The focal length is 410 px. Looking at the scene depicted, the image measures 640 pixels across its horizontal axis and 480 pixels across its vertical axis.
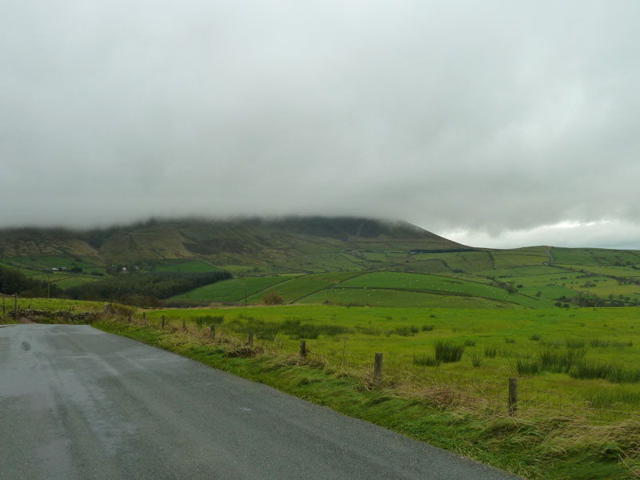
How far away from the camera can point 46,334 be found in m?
36.0

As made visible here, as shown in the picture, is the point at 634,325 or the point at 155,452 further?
the point at 634,325

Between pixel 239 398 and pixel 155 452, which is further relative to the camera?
pixel 239 398

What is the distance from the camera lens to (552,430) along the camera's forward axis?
938cm

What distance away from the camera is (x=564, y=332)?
3334 cm

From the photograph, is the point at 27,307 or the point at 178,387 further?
the point at 27,307

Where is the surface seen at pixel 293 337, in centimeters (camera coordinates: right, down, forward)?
(-204, 741, 3122)

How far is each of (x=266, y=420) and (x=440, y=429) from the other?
14.8 feet

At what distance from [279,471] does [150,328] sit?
31031mm

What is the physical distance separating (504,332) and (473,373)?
1881 centimetres

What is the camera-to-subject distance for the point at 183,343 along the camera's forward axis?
81.6 feet

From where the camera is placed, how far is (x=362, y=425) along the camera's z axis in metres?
10.9

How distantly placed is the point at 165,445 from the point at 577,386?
14236mm

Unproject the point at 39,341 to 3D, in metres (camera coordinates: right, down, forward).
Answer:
(-20.84, 7.52, 30.42)

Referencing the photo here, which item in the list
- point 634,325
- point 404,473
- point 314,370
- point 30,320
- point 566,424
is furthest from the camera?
point 30,320

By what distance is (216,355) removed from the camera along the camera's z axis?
20781 mm

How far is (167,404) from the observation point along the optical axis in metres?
12.4

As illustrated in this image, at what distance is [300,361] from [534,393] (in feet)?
28.9

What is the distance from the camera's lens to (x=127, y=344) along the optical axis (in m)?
28.0

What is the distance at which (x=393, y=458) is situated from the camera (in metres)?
8.62

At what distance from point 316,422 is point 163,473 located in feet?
14.2

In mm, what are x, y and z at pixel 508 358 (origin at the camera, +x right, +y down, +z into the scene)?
(9861, 6218, 21422)

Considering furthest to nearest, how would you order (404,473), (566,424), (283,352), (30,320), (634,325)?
1. (30,320)
2. (634,325)
3. (283,352)
4. (566,424)
5. (404,473)
